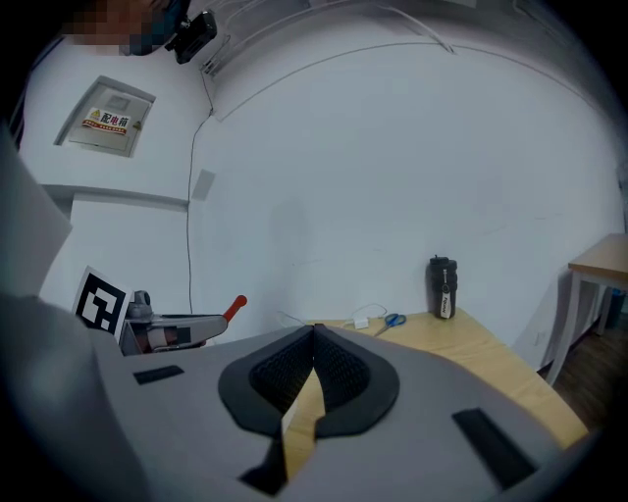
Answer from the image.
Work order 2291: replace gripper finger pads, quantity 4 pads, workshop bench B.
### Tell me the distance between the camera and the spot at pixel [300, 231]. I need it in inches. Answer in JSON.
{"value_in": 23.1}

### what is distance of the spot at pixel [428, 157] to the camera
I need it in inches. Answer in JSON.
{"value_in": 15.8}

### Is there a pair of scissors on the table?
Yes, there is.

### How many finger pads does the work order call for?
The work order calls for 4 pads.

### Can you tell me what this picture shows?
A wide-angle view past a gripper's dark jaws shows a light wooden table with a few items on it, in front of a plain white wall.

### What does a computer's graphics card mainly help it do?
Render images and video

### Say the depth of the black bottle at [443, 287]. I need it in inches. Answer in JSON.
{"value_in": 13.8}

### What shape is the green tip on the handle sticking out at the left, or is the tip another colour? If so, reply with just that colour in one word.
Red

